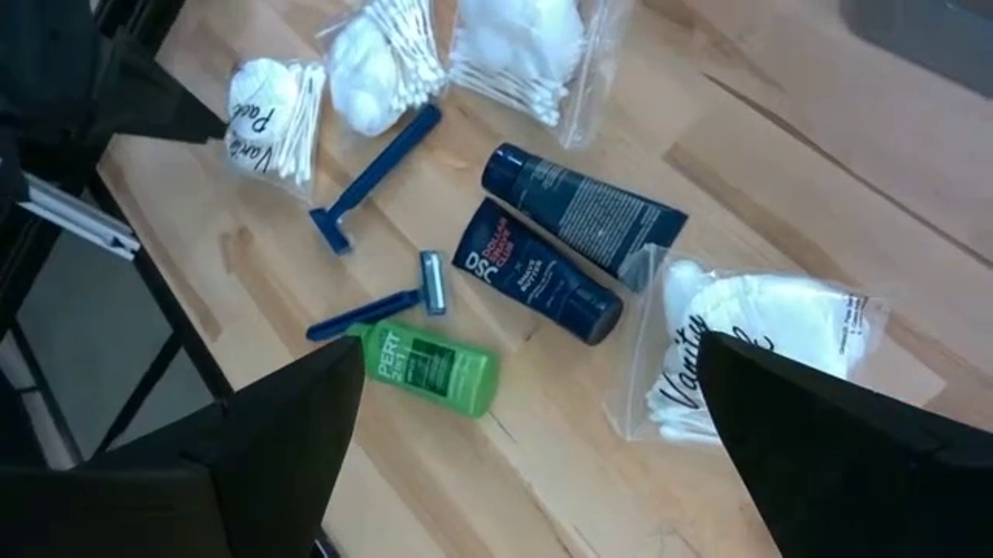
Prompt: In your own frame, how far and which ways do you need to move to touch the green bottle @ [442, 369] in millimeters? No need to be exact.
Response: left 39 mm, then down 88 mm, then forward 144 mm

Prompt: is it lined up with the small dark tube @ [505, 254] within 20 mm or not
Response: no

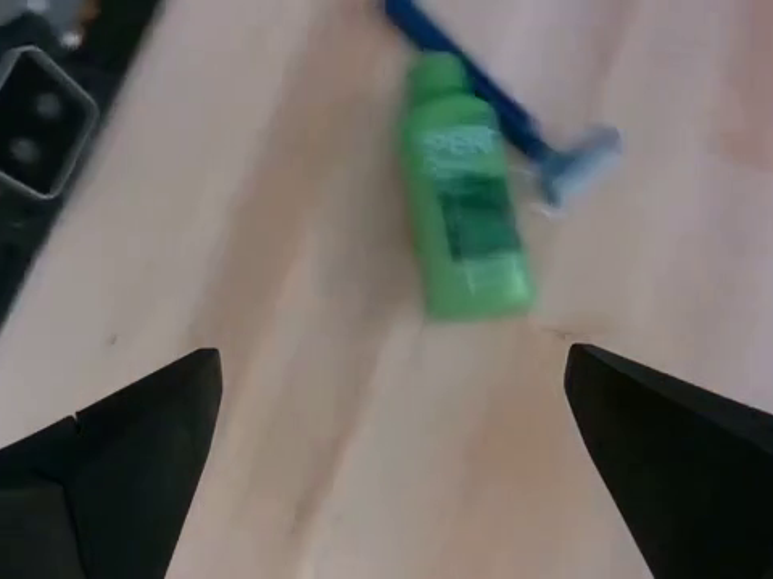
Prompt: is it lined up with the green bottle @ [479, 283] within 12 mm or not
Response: no

